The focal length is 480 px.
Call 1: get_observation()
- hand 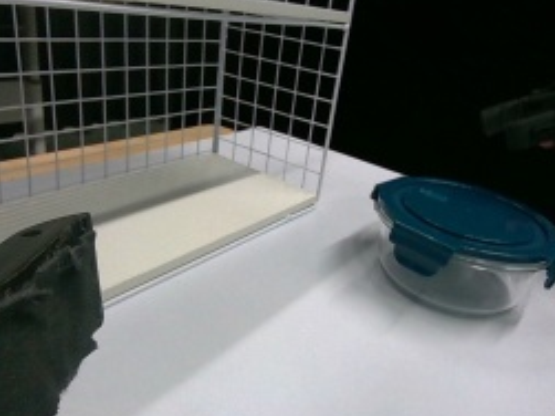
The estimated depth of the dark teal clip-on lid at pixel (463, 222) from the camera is 37.5 cm.
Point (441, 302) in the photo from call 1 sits 37.8 cm from the camera.
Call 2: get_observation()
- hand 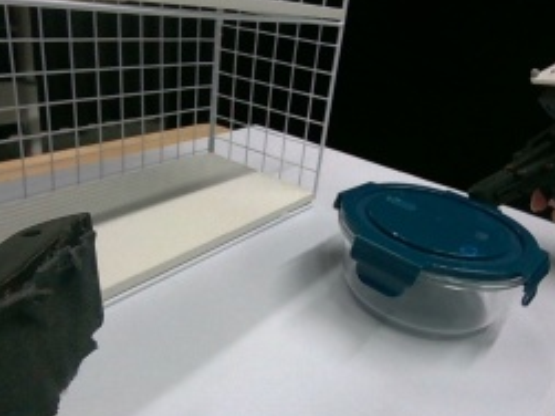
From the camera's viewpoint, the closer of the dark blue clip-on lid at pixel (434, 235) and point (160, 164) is the dark blue clip-on lid at pixel (434, 235).
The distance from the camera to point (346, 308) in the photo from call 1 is 36.0 cm.
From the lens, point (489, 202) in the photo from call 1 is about 42.0 cm away.
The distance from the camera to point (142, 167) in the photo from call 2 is 52.4 cm.
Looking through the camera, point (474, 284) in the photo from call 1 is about 36.5 cm away.
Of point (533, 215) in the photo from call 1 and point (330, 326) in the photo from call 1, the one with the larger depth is point (533, 215) in the photo from call 1.
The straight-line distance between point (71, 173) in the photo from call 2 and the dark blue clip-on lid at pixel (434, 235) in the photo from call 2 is 36.7 cm.
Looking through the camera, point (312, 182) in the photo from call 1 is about 59.5 cm away.
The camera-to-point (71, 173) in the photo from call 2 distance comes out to 50.4 cm.
